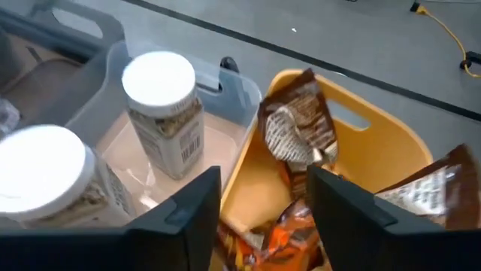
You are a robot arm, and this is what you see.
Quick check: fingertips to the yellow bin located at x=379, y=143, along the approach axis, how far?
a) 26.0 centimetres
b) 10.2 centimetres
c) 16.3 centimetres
b

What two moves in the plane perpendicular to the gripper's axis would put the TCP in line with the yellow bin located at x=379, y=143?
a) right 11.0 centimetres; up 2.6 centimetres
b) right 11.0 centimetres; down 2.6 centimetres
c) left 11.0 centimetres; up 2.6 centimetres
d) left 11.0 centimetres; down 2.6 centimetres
b

